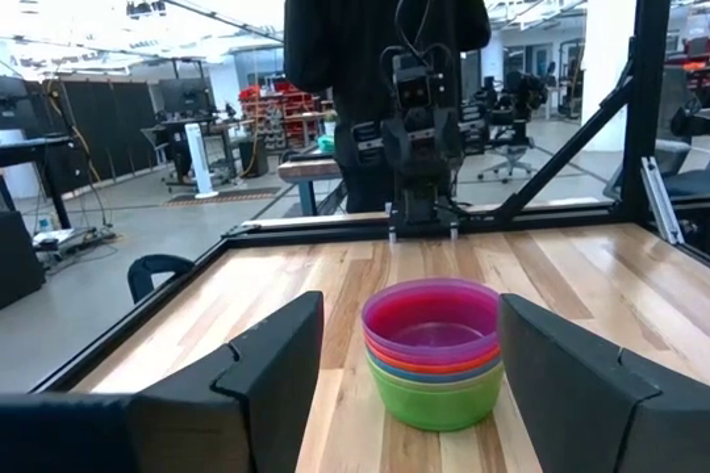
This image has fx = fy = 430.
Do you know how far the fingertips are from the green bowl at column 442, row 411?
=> Distance is 23.8 cm.
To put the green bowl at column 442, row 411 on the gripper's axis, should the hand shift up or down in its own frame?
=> Move the gripper down.
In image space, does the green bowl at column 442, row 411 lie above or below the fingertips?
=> In the image, the green bowl at column 442, row 411 is below the fingertips.
